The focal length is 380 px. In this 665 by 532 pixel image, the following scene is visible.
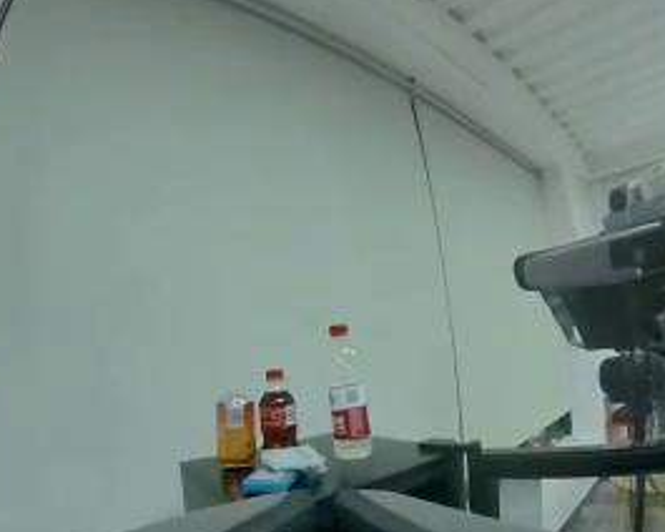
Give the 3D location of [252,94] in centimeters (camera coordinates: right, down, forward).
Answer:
(-27.6, -60.2, 125.6)

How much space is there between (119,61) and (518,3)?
6.617 ft

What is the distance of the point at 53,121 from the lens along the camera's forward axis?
0.826 metres

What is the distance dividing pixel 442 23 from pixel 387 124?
726 millimetres

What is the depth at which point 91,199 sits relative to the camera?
84.8 centimetres

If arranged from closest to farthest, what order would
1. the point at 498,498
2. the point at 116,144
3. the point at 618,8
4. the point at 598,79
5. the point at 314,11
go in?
1. the point at 498,498
2. the point at 116,144
3. the point at 314,11
4. the point at 618,8
5. the point at 598,79

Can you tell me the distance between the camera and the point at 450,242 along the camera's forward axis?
1765 mm

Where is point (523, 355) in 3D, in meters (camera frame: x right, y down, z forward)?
(1.105, 0.501, 2.005)

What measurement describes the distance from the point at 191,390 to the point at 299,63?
1289 millimetres

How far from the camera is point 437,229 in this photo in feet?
5.657

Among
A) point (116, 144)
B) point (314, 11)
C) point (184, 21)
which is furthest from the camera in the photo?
point (314, 11)

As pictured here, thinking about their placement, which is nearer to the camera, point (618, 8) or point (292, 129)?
point (292, 129)

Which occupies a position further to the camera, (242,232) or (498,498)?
(242,232)

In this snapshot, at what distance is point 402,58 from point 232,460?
194.7cm

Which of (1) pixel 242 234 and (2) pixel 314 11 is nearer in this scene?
(1) pixel 242 234

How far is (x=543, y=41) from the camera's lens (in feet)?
6.680

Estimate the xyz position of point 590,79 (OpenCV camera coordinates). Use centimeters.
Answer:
(186.0, -139.7, 232.5)

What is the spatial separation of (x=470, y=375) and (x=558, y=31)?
6.937ft

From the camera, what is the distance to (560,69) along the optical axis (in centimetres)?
226.1

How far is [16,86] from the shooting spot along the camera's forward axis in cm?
77.5

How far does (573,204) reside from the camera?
2842 millimetres

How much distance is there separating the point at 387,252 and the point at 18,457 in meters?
1.308

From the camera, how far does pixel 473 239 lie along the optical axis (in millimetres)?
1925
